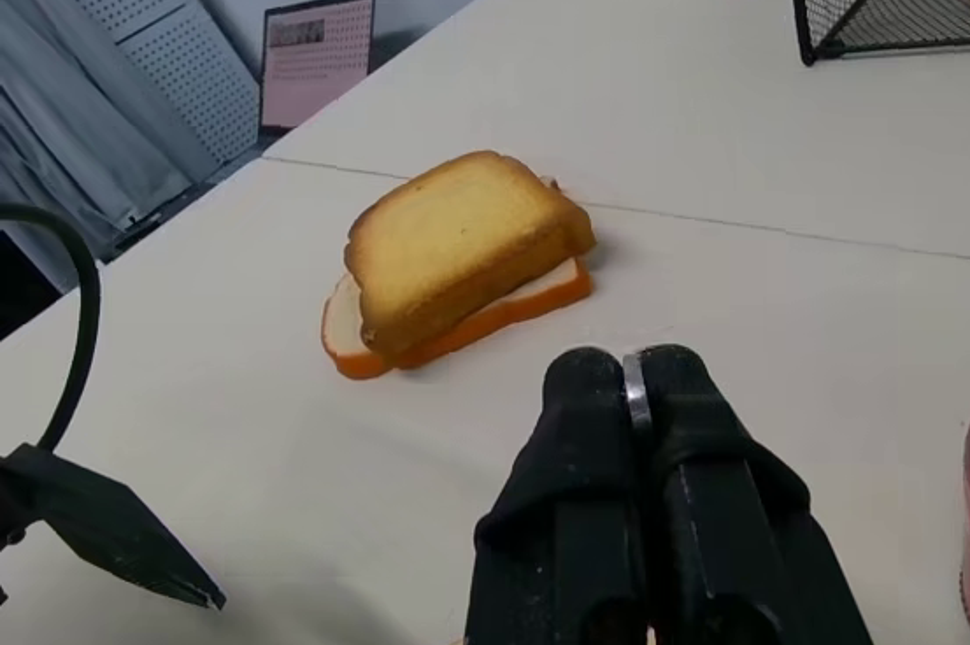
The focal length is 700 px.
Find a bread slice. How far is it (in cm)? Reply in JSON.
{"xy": [474, 228], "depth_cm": 33.6}
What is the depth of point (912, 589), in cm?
18.0
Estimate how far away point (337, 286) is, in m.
0.383
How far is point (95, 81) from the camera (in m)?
1.333
